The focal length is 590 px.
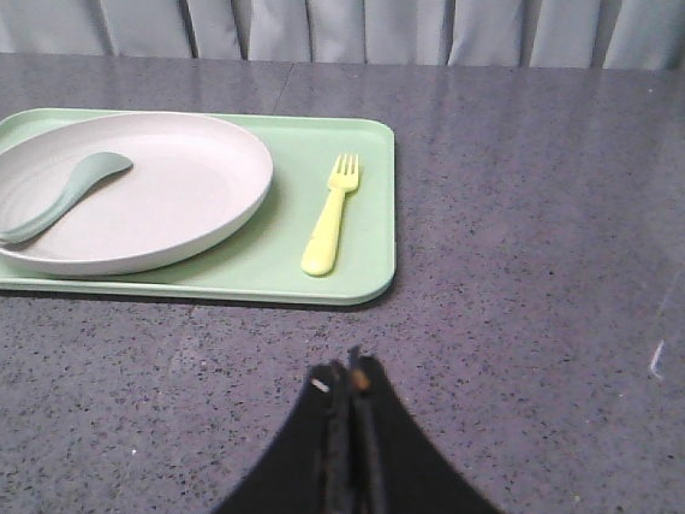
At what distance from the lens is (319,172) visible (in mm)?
517

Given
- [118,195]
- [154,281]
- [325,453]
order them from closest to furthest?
[325,453]
[154,281]
[118,195]

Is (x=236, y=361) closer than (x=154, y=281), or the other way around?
(x=236, y=361)

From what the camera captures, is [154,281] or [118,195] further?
[118,195]

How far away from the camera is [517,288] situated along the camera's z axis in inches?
15.61

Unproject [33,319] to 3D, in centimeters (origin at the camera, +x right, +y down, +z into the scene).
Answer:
(-19.4, 3.9, 37.2)

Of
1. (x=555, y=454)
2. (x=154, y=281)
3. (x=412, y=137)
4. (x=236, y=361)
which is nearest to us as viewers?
(x=555, y=454)

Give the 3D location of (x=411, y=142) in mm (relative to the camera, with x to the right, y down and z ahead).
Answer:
(67, -110, 569)

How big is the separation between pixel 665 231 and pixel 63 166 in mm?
487

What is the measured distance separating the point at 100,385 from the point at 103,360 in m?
0.019

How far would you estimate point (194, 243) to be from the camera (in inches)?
15.26

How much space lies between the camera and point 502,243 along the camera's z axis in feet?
1.432

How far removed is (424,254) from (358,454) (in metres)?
0.345

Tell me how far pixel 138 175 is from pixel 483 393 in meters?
0.339

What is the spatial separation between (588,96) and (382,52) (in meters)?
0.248

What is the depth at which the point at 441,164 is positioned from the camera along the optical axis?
1.752ft

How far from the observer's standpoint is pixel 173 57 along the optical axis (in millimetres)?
761

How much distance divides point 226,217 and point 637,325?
0.293 metres

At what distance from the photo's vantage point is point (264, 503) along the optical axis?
0.228ft

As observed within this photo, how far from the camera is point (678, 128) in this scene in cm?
59.2

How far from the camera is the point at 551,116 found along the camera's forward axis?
0.616m

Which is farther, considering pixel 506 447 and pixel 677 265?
pixel 677 265

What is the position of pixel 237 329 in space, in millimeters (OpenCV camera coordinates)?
(-65, 44, 365)
